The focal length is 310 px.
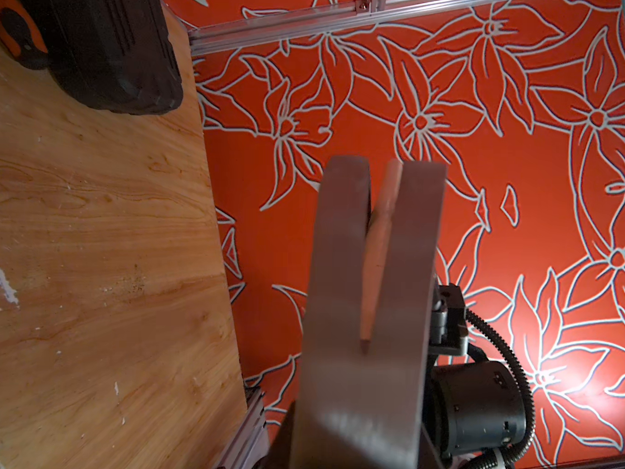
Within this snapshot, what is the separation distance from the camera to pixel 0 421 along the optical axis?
9.86 inches

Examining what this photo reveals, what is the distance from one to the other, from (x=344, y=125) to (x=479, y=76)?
0.314 m

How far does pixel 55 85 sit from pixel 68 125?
0.036m

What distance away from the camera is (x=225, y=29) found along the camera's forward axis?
71.6 cm

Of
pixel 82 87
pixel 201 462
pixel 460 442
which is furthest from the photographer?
pixel 201 462

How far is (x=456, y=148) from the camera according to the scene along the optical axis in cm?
65.2

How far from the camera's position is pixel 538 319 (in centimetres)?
61.9

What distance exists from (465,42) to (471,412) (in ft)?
2.314

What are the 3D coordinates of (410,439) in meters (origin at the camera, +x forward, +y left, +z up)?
(0.057, -0.019, -0.037)

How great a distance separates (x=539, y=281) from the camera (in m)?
0.618

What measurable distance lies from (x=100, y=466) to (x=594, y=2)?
1.091m

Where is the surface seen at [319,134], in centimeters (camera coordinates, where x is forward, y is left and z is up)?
(71.3, -2.2, 21.4)

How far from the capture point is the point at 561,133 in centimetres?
60.8

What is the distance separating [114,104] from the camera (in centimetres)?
36.4

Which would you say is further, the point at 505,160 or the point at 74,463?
the point at 505,160

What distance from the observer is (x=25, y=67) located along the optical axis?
12.65 inches

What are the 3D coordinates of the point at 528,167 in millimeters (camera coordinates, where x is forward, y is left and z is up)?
(622, -475, 137)

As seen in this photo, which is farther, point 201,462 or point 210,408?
point 210,408

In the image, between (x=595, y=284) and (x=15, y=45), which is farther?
(x=595, y=284)

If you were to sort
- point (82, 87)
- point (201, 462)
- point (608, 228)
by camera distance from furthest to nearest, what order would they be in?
point (608, 228)
point (201, 462)
point (82, 87)

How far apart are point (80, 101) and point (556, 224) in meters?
0.822

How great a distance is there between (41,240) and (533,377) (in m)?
0.848

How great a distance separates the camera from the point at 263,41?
732mm
